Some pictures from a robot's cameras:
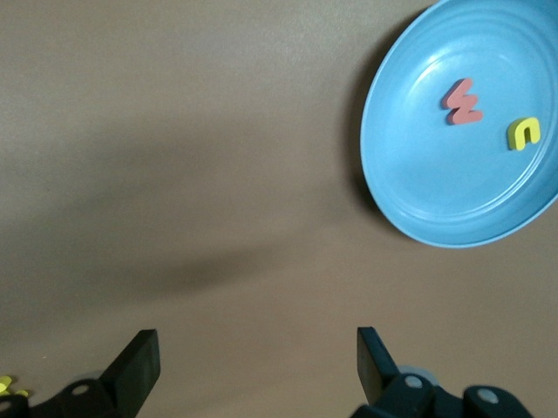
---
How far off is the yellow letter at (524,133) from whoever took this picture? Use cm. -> 28.3 centimetres
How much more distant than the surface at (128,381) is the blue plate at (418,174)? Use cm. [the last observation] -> 16.3 centimetres
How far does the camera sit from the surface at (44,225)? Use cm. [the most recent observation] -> 25.7 centimetres
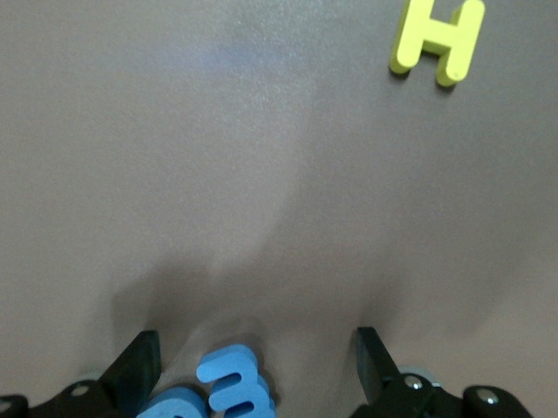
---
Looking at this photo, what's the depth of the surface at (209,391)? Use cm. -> 15.0 centimetres
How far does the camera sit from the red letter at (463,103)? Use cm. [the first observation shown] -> 26.0 centimetres
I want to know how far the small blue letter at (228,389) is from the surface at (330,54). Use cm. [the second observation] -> 14.5 centimetres
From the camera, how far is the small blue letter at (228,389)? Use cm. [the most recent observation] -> 13.9 centimetres
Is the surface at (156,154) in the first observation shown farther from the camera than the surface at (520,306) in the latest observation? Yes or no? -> yes
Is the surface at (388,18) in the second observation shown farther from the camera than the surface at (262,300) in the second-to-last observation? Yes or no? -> no
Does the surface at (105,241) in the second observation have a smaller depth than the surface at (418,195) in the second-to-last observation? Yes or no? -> yes
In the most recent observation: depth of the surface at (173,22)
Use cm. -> 13.4 centimetres
